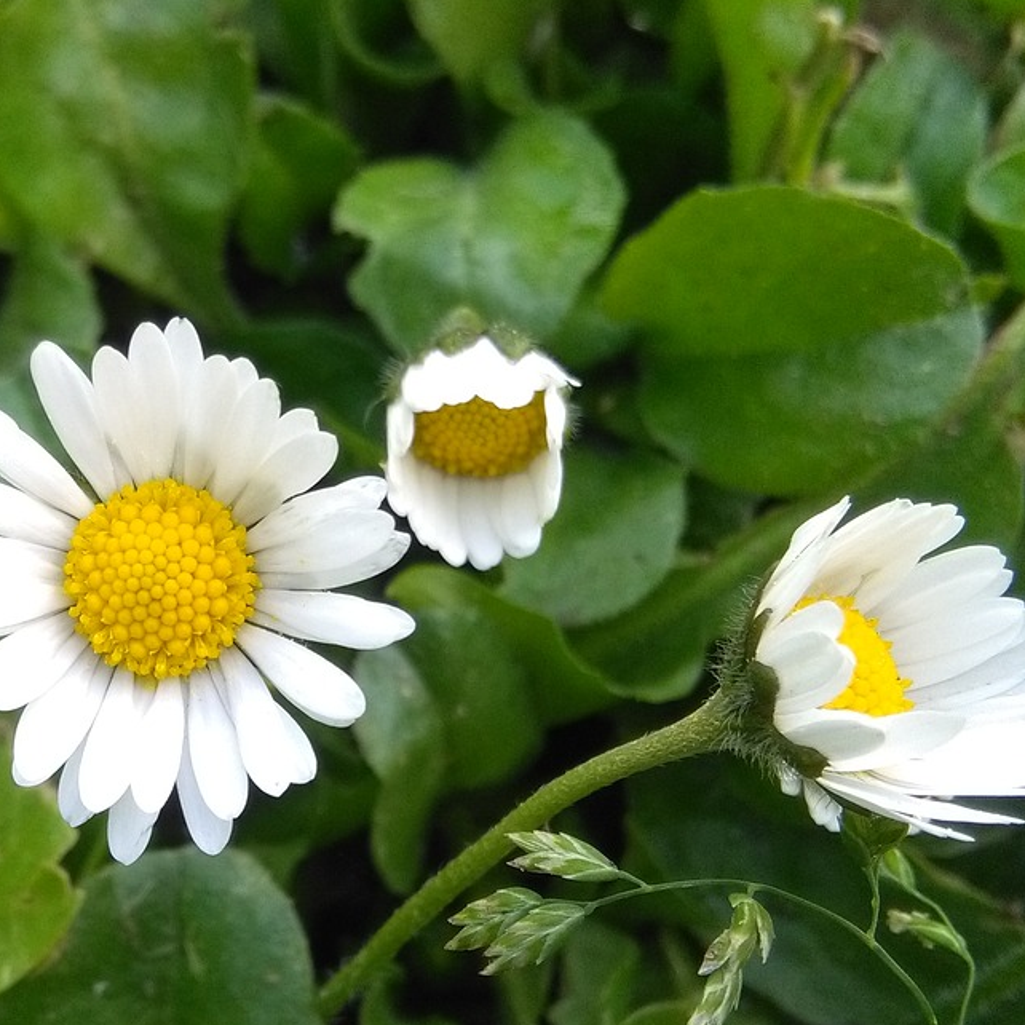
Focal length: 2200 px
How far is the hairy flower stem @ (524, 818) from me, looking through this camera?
3.3in
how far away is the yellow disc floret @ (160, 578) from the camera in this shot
3.7in
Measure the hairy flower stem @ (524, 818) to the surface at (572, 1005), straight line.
1.1in
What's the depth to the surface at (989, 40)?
5.0in
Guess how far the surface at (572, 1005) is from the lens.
4.2in
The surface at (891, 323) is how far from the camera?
4.2in
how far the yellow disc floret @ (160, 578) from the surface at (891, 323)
1.6in
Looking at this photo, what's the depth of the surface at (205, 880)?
3.9in
